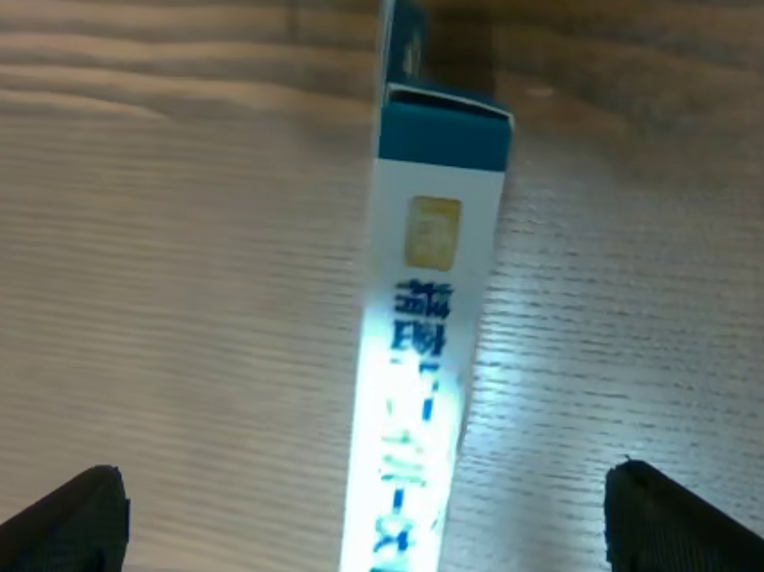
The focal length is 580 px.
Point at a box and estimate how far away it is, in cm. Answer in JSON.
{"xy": [442, 127], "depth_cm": 8.6}
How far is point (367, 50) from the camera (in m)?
0.162
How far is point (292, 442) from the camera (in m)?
0.212
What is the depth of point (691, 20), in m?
0.142
